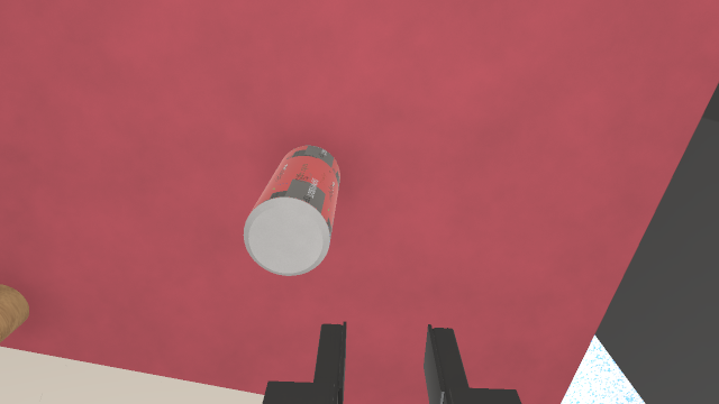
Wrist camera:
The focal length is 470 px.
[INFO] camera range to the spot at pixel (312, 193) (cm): 30
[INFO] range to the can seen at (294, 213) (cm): 28
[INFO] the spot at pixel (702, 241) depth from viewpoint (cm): 61
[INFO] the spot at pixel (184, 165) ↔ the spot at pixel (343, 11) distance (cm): 19
